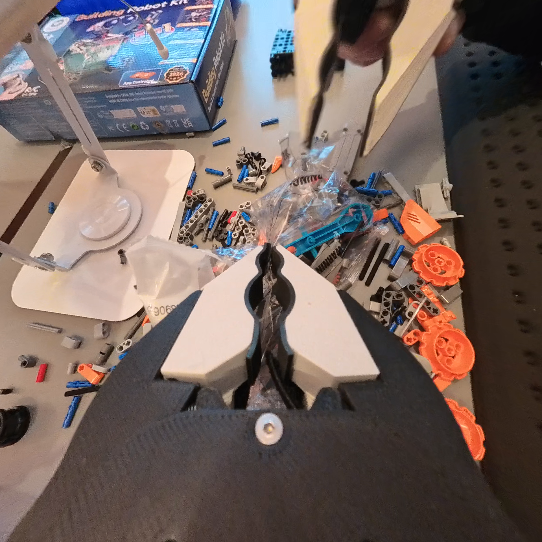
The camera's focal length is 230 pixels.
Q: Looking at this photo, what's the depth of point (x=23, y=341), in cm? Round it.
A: 23 centimetres
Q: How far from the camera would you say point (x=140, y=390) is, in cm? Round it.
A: 6 centimetres
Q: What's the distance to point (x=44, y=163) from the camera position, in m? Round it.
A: 0.33 metres
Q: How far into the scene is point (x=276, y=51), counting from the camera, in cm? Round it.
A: 32 centimetres
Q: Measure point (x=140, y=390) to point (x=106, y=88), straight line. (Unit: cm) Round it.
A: 37 centimetres
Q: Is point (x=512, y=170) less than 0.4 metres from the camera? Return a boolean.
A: true
